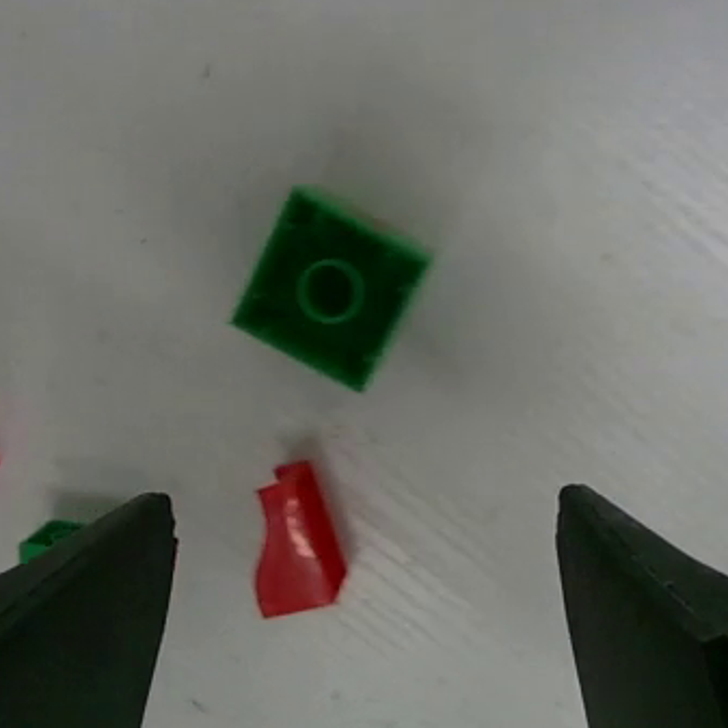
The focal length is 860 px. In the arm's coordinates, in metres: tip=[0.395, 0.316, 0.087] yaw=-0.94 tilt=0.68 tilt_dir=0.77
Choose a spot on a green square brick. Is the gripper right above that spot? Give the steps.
Green square brick: at (331, 288)
Going straight down, the gripper lands at: (400, 432)
Offset right in the image ≈ -0.011 m
Offset up in the image ≈ 0.035 m
Image right, in the arm's axes = (cos(yaw), sin(yaw)) = (cos(-0.94), sin(-0.94)) = (0.590, -0.808)
Image up, in the arm's axes = (-sin(yaw), cos(yaw)) = (0.808, 0.590)
Move = offset right * image right + offset up * image up = -0.011 * (0.590, -0.808) + 0.035 * (0.808, 0.590) = (0.022, 0.030) m
Target = tip + move = (0.395, 0.316) + (0.022, 0.030) = (0.417, 0.346) m
Distance to move = sqrt(0.022^2 + 0.030^2) = 0.037 m
Lined up (within 0.02 m)? 0.037 >= 0.02, so no
